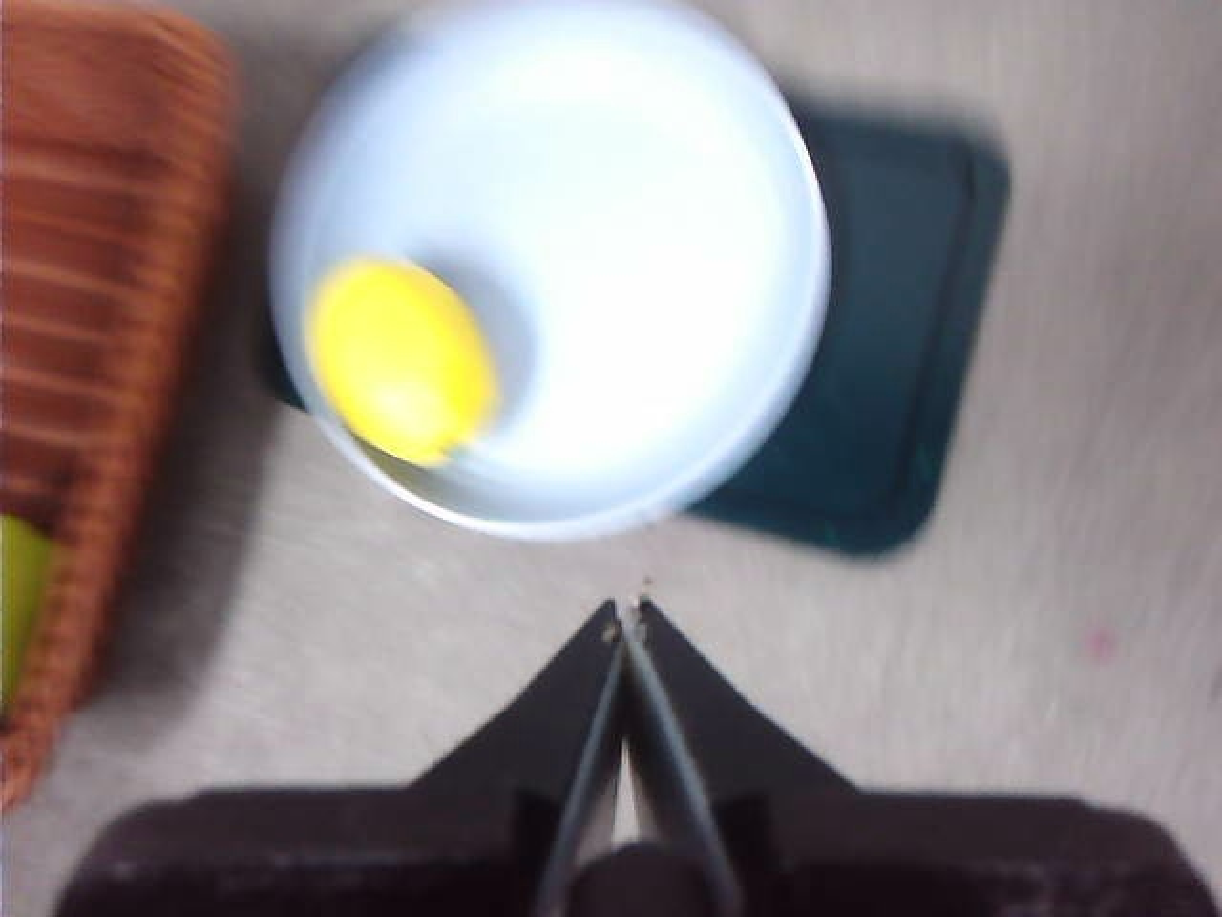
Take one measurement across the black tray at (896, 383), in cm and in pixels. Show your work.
Physical size ≈ 16.0 cm
Edges: (807, 543), (905, 119)
Apparent size = √((905 - 807)² + (543 - 119)²) = 435 px
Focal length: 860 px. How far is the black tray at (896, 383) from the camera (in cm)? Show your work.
Distance from the camera = focal length · physical size / apparent size = 860 · 16.0 / 435 = 31.6 cm
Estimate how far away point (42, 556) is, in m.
0.306
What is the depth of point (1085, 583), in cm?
29.0
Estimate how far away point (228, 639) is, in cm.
33.7
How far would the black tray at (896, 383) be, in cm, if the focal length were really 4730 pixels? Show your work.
Distance from the camera = focal length · physical size / apparent size = 4730 · 16.0 / 435 = 174.0 cm
